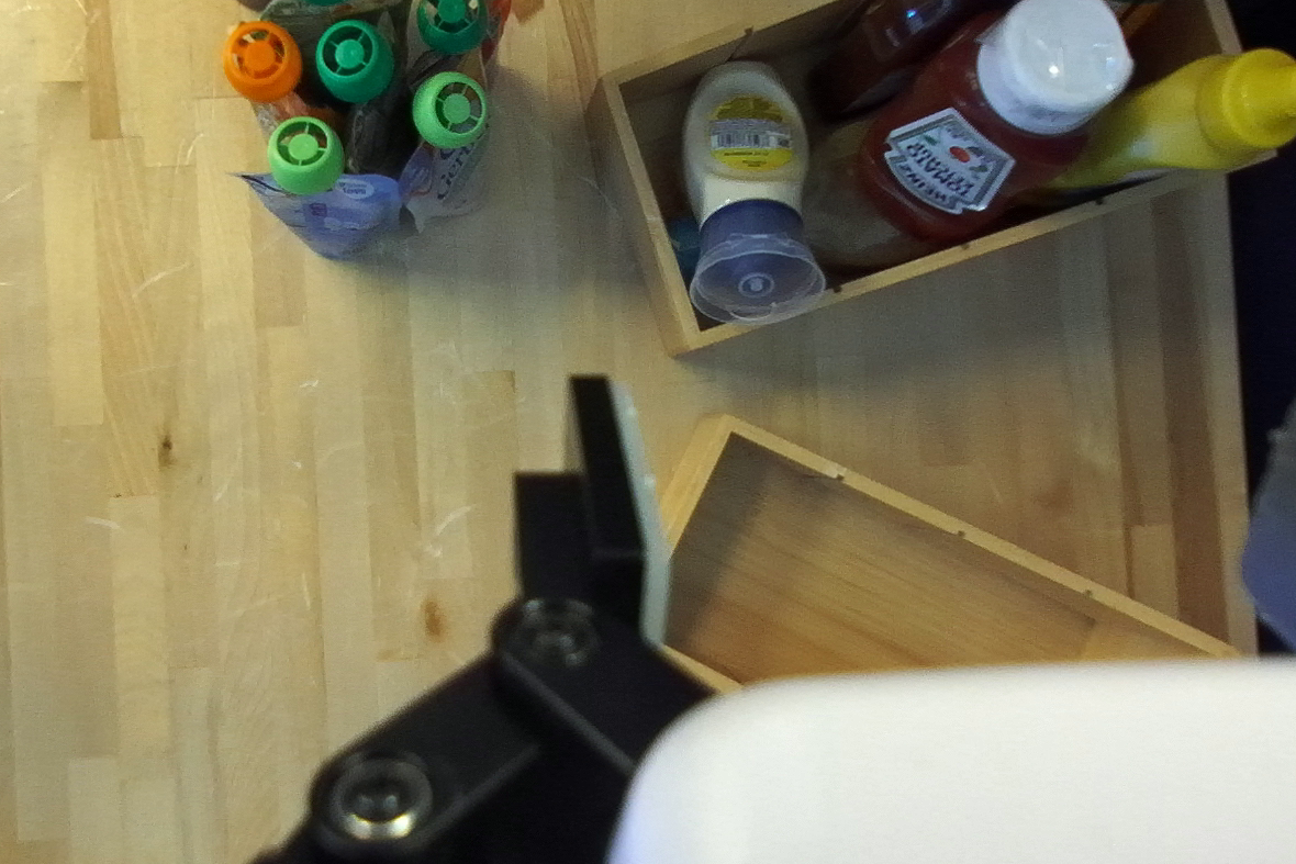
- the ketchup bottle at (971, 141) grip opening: 7 centimetres.
